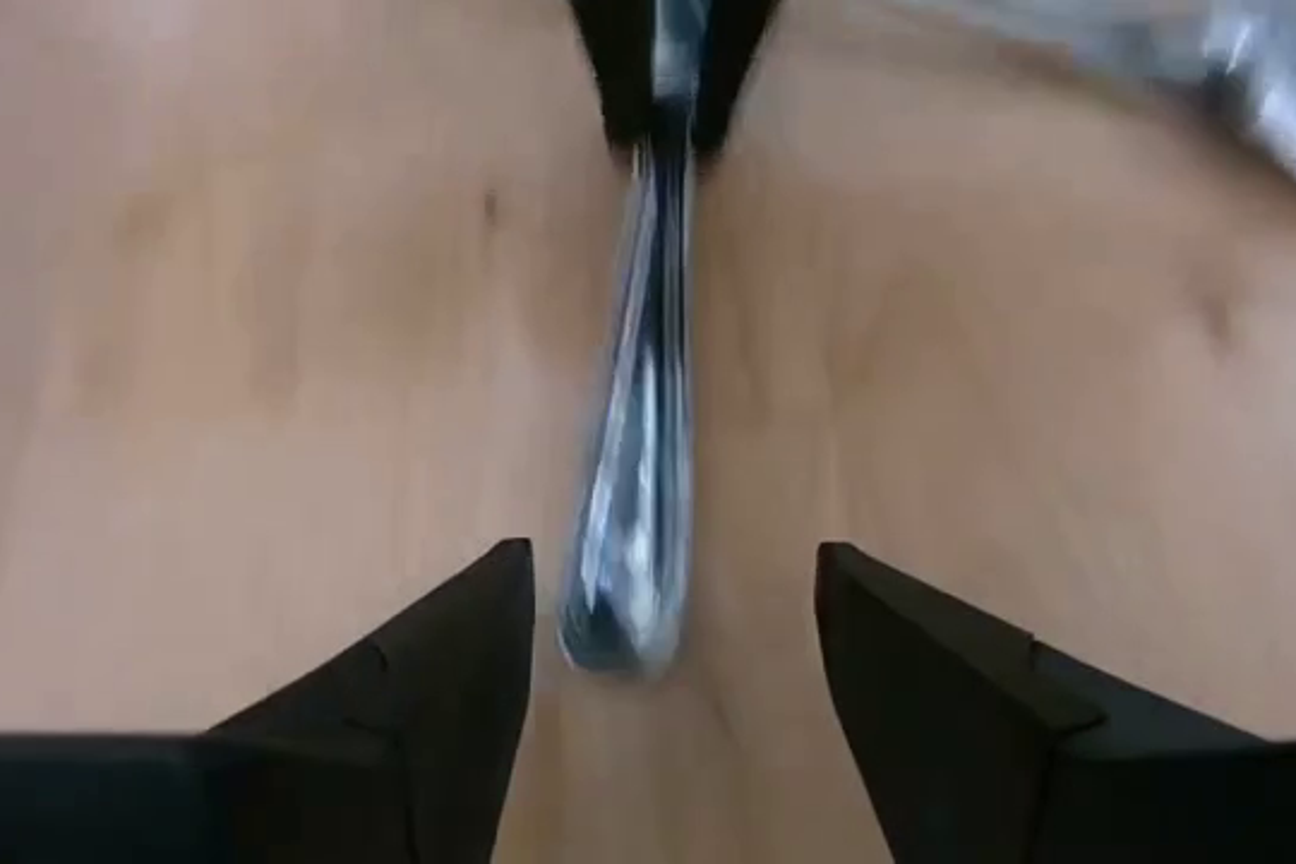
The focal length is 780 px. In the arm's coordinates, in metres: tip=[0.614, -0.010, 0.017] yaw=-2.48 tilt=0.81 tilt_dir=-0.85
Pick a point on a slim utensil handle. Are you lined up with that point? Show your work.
Slim utensil handle: pixel (637, 457)
Spot straight below the gripper: (689, 591)
Offset right in the picture ≈ -0.008 m
Offset up in the picture ≈ 0.021 m
Picture right, in the arm's axes = (cos(yaw), sin(yaw)) = (cos(-2.48), sin(-2.48)) = (-0.789, -0.614)
Picture up, in the arm's axes = (-sin(yaw), cos(yaw)) = (0.614, -0.789)
Move = offset right * picture right + offset up * picture up = -0.008 * (-0.789, -0.614) + 0.021 * (0.614, -0.789) = (0.019, -0.012) m
New position = tip + move = (0.614, -0.010) + (0.019, -0.012) = (0.633, -0.022) m
Distance to move = sqrt(0.019^2 + (-0.012)^2) = 0.022 m
Lined up (within 0.02 m)? 0.022 >= 0.02, so no
